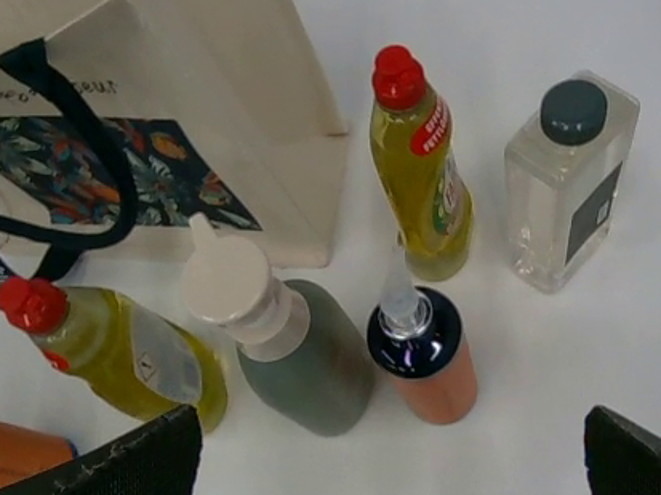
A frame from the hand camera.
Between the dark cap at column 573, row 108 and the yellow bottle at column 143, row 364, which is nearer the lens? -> dark cap
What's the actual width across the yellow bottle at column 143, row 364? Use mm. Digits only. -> 59
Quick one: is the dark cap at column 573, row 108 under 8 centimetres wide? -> Yes
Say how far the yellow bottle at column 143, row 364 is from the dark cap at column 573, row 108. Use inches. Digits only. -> 11.9
